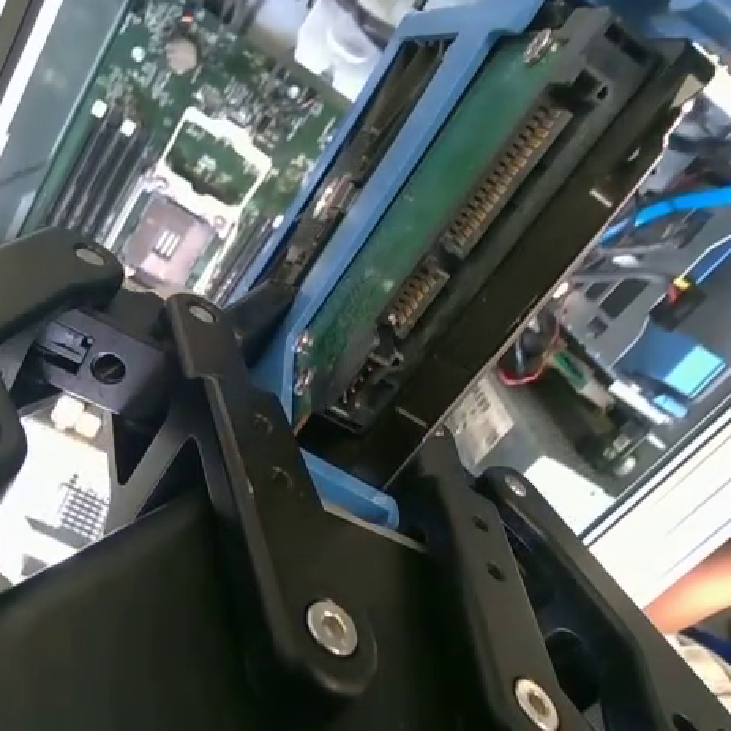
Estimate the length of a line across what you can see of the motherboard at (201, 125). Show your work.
Physical size ≈ 18.0 cm
Endpoints: (127, 271), (245, 41)
Size in pixels = √((245 - 127)² + (271 - 41)²) = 259 px
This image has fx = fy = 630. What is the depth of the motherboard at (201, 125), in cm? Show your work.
Depth = focal length · physical size / size in pixels = 630 · 18.0 / 259 = 43.8 cm
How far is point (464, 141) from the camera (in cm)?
11.5
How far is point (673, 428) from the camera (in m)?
0.375
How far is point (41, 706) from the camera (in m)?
0.054
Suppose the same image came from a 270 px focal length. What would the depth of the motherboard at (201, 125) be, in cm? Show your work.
Depth = focal length · physical size / size in pixels = 270 · 18.0 / 259 = 18.8 cm
